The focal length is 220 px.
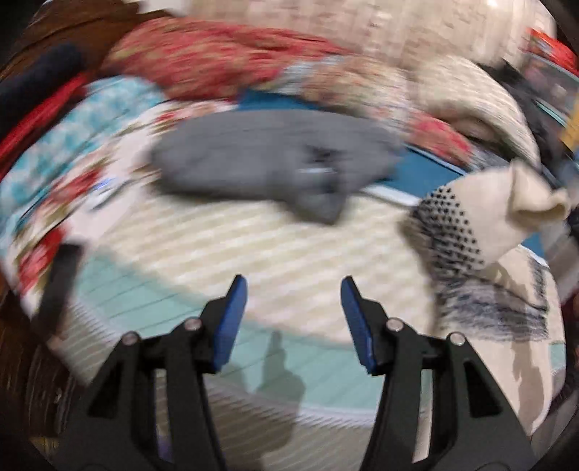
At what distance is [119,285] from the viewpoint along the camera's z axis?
8.30 inches

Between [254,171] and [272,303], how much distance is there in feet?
0.607

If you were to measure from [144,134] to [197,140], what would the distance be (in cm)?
30.8

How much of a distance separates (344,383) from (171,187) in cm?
35.5

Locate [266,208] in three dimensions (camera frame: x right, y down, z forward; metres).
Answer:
(-0.037, -0.034, 0.325)

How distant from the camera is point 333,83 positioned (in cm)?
57.5

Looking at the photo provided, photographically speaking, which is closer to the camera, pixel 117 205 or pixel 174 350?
pixel 174 350

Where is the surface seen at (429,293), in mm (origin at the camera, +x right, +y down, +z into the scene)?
(196, 87, 266)

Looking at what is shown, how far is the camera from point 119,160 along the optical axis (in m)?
0.379

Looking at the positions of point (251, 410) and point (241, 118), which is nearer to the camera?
point (251, 410)

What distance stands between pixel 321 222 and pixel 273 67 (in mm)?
592

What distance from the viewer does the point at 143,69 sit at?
20.13 inches

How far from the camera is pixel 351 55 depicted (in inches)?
34.94

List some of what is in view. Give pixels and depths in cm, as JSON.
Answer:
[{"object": "red flowery blanket", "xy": [218, 61], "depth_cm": 56.3}, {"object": "grey garment", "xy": [271, 159], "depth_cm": 32.2}]

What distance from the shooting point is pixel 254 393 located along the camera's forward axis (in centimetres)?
16.7

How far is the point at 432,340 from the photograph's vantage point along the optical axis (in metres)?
0.068

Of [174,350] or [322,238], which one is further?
[322,238]

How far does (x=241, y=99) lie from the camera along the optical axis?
612mm
